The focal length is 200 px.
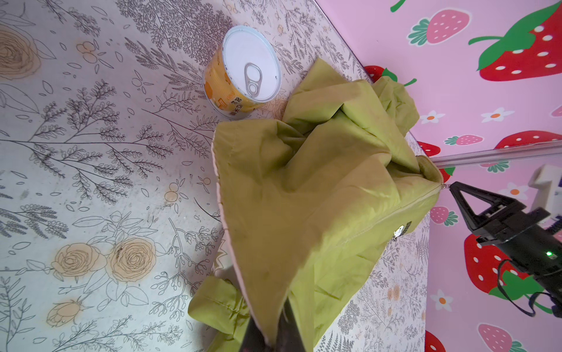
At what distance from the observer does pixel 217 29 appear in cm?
25.7

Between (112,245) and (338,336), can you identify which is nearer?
(112,245)

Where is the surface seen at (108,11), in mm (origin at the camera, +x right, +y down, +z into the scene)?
(-159, -158, 191)

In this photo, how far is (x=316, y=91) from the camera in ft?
1.009

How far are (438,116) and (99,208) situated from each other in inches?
32.77

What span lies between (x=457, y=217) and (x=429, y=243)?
0.129 meters

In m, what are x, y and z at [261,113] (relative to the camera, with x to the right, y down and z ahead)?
(-0.017, -0.099, 0.293)

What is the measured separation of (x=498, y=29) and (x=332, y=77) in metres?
0.336

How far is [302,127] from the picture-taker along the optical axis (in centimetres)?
30.1

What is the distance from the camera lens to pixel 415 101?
581 millimetres

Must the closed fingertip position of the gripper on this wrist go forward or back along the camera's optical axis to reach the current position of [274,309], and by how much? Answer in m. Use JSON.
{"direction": "back", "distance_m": 0.018}

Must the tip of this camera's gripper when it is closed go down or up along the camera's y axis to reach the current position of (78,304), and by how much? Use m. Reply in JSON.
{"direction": "down", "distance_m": 0.045}

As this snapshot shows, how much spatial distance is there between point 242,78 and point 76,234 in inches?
8.02

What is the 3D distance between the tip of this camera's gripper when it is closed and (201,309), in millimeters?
139

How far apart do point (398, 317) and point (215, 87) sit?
0.676 metres

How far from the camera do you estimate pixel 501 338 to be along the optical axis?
559 mm

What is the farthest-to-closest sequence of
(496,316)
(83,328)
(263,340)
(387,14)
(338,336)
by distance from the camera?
(496,316) > (387,14) > (338,336) > (83,328) > (263,340)

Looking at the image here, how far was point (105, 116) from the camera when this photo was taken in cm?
18.5

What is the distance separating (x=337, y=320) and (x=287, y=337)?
0.384 m

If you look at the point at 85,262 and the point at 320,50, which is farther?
the point at 320,50

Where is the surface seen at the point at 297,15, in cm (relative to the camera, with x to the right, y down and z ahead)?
(4.4, -28.3, 35.0)

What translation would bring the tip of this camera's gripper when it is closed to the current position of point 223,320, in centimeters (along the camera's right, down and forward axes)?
(-5.0, 7.9, 10.9)

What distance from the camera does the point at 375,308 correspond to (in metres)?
0.463

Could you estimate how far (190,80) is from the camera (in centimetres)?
23.3

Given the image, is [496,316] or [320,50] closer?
[320,50]

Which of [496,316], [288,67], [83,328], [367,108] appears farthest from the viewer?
[496,316]

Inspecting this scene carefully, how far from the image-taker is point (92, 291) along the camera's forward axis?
0.572 feet
